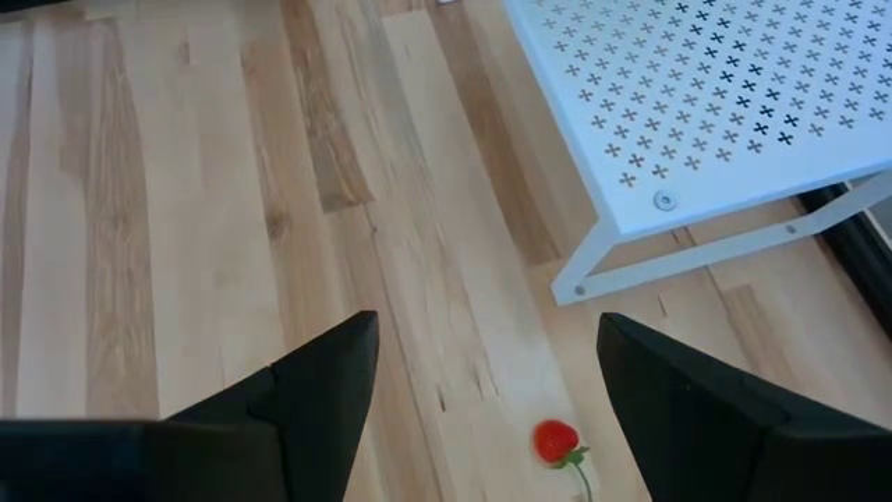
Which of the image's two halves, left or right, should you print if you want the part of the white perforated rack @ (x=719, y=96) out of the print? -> Left
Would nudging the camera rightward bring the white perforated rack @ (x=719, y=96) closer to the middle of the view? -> Yes
